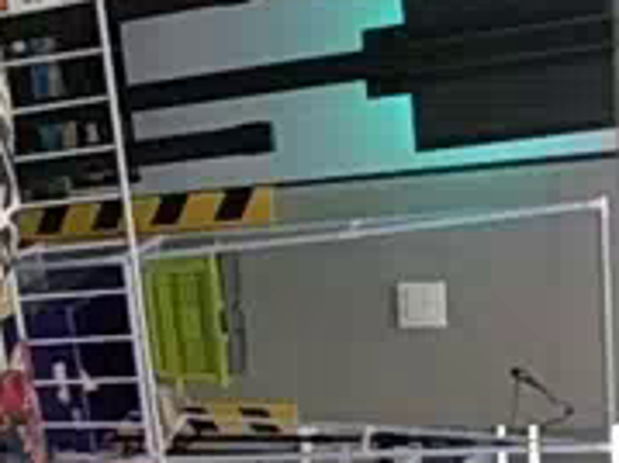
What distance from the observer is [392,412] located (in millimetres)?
2119

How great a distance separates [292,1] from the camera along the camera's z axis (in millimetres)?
2061

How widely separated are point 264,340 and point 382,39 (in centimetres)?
111.0

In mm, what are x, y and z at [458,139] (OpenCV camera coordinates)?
(249, -158, 1372)

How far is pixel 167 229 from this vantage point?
212.5cm

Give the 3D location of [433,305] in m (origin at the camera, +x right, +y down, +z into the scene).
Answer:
(0.318, 0.200, 2.075)

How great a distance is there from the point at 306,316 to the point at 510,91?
0.986 m

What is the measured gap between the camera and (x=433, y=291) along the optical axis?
2070mm

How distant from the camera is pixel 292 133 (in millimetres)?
2094

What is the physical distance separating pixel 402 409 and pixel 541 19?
1180 mm

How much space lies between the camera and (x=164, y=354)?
1.825 meters

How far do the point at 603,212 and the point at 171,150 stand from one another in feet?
3.505

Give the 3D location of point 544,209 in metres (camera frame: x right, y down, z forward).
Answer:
(0.527, -0.050, 1.851)

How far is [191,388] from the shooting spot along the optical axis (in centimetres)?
217.7

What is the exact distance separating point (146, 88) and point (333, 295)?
97.0cm

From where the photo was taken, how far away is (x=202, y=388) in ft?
7.166

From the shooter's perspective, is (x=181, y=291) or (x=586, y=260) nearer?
(x=181, y=291)

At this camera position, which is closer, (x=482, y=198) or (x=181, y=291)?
(x=181, y=291)

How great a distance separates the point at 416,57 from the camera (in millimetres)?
1241

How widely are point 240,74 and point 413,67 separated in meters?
0.282
